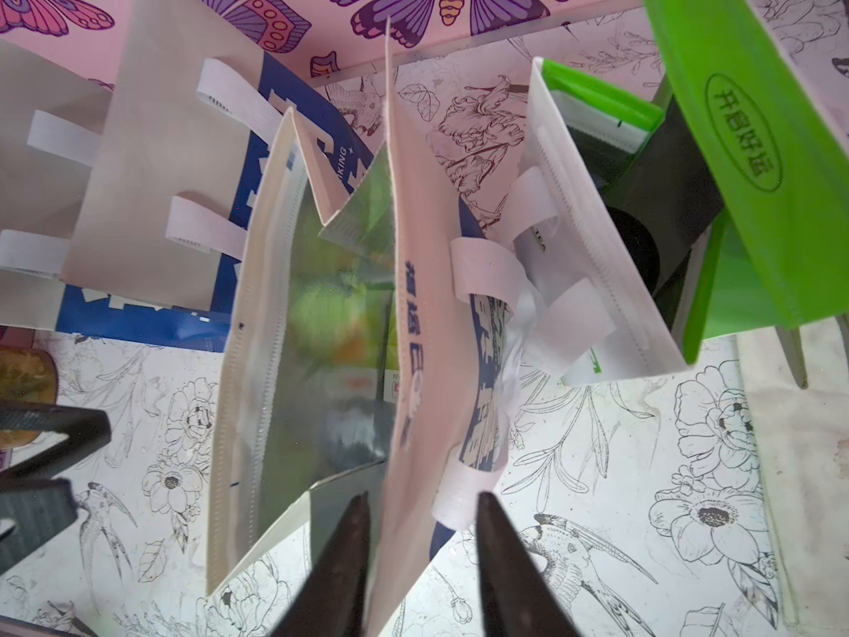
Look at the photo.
Question: The green bag at (782, 192), left or right of the fingertips, and how much? Round it. Write numbers in words.
Answer: Right eleven centimetres.

Question: Moving forward 6.9 centimetres along where it's aimed, does the hand stay short of the green bag at (782, 192)? Yes or no?
Answer: No.

Question: Relative to the claw's center line in the wrist camera, how far up or down is the green bag at (782, 192)? Round it. Write numbers in words.
Answer: Up seven centimetres.

